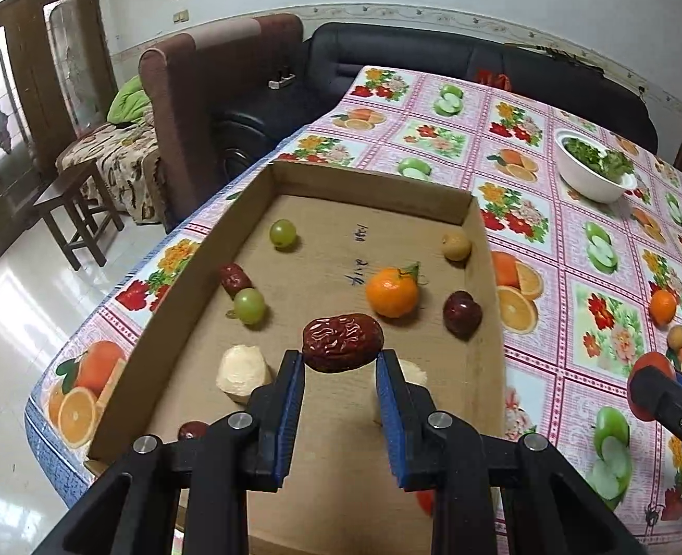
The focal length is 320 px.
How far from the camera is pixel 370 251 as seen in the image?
26.8 cm

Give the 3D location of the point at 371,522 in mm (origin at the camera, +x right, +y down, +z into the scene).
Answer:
(16, 129, 133)

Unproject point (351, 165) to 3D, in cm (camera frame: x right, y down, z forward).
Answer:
(1.3, -13.5, 37.3)

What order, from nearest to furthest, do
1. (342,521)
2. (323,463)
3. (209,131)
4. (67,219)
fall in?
(342,521) < (323,463) < (209,131) < (67,219)

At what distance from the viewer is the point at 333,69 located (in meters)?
1.348

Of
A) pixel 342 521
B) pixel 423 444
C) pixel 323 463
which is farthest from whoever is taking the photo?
pixel 323 463

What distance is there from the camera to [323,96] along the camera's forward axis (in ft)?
4.569

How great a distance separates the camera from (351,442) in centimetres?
16.5

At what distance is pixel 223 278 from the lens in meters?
0.226

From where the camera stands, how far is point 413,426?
77mm

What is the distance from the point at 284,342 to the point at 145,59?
129.6 cm

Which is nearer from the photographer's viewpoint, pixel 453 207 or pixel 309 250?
pixel 309 250

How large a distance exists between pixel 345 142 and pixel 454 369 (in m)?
0.331

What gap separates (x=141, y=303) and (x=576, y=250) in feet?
1.396

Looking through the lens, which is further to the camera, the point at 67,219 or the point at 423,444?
the point at 67,219

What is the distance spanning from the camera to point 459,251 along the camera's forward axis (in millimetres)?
252

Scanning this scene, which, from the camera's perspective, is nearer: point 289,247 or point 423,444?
point 423,444

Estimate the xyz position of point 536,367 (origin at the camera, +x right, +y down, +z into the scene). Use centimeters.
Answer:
(14.4, 6.6, 19.8)

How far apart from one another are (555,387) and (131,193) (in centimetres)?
186.7

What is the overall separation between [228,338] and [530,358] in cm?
21.8

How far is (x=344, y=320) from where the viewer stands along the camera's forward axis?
12.4 cm

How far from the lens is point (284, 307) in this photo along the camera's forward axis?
22.7 centimetres

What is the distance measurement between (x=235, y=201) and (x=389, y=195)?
5.64 inches
